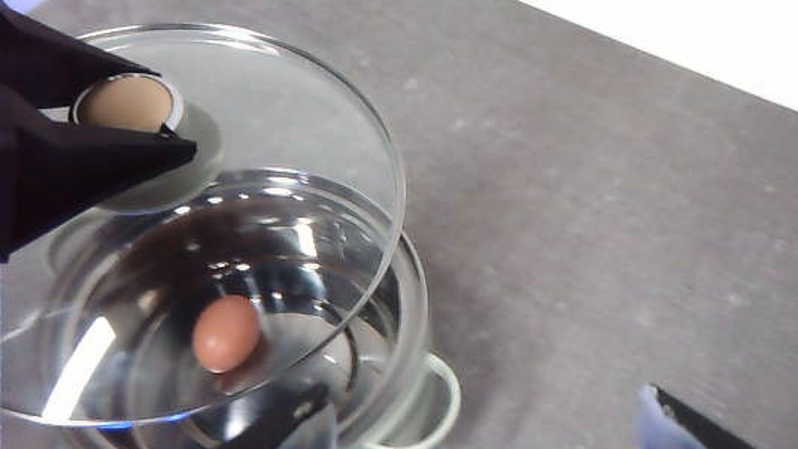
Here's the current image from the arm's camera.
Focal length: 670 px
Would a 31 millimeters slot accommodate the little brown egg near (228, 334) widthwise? no
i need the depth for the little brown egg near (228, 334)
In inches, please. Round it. About 18 inches from the camera.
